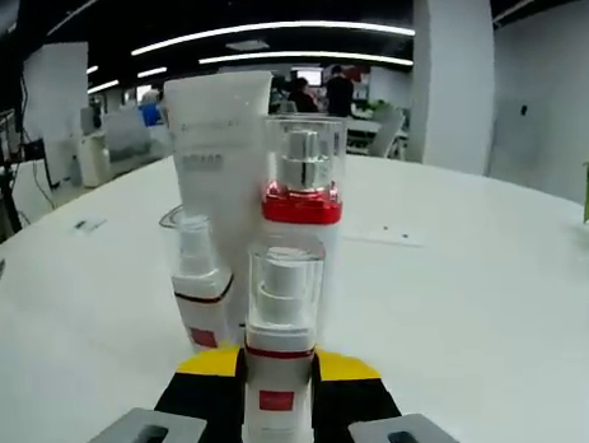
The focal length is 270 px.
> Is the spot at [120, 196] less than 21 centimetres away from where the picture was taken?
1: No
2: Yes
1
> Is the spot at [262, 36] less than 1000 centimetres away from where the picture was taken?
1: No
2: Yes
2
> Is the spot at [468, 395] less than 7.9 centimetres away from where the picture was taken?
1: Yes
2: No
2
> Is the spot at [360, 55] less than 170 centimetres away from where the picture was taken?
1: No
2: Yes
1
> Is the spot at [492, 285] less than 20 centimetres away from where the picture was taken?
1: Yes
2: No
2
